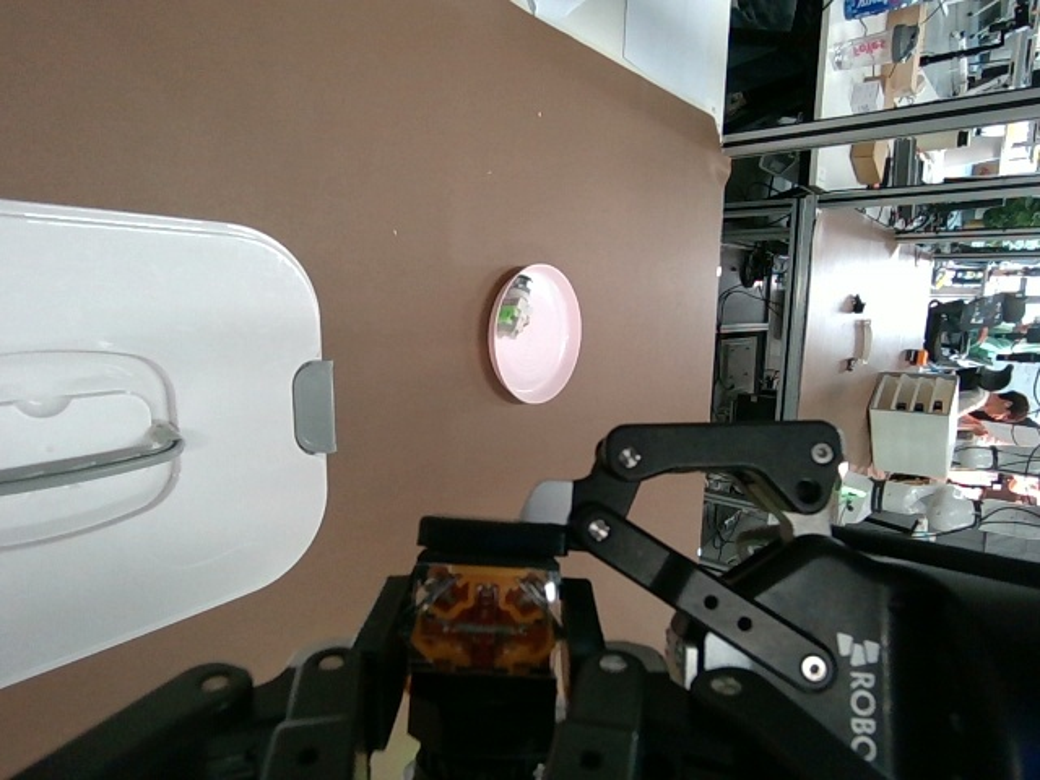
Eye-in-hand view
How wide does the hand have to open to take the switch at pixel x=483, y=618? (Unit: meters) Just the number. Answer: 0.03
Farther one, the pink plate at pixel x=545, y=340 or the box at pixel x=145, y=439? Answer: pink plate
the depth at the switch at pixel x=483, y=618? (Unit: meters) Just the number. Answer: 0.13
